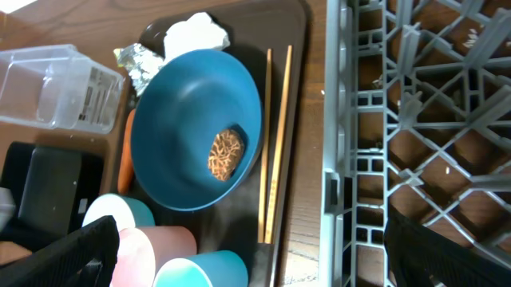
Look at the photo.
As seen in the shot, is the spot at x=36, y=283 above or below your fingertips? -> In the shot, the spot at x=36, y=283 is below the fingertips.
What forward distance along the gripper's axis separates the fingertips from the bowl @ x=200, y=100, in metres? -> The bowl @ x=200, y=100: 0.294 m.
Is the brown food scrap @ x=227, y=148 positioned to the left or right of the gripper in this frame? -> The brown food scrap @ x=227, y=148? left.
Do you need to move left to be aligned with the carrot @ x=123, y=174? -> yes
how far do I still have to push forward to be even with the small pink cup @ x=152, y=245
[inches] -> Roughly 5.1 in ahead of the tips.
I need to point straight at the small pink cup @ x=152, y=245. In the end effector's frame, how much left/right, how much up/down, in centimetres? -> To line the gripper up with the small pink cup @ x=152, y=245 in its own frame, it should move 10.7 cm to the left and 14.1 cm down.
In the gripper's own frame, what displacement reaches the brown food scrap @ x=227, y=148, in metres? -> Shift 0.032 m to the left, 0.067 m down and 0.213 m forward.
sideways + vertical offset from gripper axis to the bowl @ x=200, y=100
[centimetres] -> The in-plane displacement from the gripper axis to the bowl @ x=200, y=100 amounts to 7.9 cm to the left and 3.0 cm down.
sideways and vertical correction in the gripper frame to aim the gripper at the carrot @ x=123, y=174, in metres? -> To center the carrot @ x=123, y=174 on the tool axis, the gripper moves 0.206 m to the left and 0.143 m down.
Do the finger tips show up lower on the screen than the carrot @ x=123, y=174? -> Yes.
